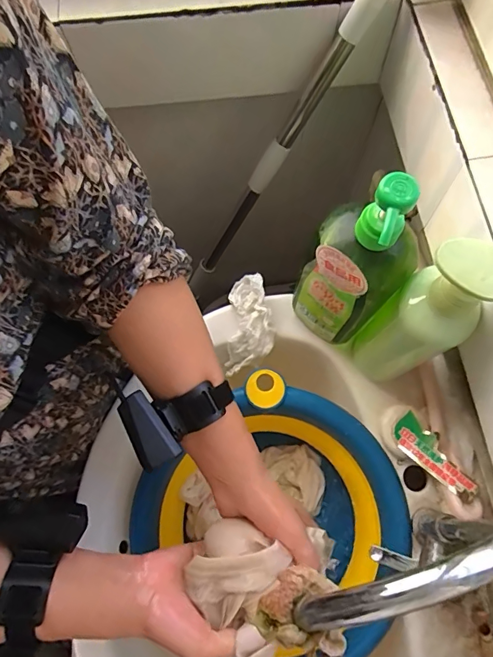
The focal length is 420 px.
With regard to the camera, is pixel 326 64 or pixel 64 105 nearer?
pixel 64 105

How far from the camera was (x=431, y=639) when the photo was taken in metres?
0.45

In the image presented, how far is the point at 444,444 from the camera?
49.6 centimetres

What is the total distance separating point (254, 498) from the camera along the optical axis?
1.256 feet

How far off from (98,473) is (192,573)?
24.3 centimetres

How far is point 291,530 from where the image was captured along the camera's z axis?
1.249 feet

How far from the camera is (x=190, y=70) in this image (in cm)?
54.9

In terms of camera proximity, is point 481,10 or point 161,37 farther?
point 161,37

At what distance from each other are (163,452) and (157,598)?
120 millimetres

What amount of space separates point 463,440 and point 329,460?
17.2cm

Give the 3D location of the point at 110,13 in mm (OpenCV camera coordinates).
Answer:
(-144, -333, 440)

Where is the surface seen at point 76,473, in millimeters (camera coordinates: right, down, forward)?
(-218, 185, 533)

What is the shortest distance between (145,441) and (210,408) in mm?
63

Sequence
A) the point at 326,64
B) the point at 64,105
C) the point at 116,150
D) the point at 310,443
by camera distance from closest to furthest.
the point at 64,105, the point at 116,150, the point at 326,64, the point at 310,443

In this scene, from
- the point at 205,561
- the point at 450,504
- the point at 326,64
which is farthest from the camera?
the point at 326,64

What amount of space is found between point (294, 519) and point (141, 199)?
1.037ft

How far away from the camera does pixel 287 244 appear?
0.80 m

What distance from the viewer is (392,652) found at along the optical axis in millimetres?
529

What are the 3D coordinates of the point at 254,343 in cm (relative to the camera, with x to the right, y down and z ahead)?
(1.1, 2.1, 55.9)

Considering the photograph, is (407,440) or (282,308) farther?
(282,308)

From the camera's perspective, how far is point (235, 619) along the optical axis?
0.36 meters

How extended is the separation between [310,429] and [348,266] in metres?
0.28

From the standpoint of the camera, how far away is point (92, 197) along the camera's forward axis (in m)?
0.29
